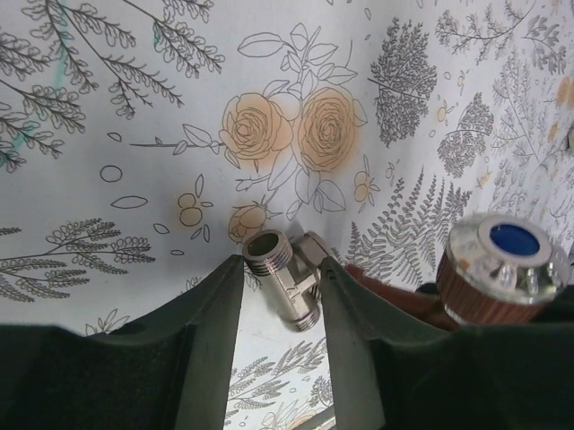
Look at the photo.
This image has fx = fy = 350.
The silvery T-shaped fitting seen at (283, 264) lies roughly 0.2cm from the fingertips.
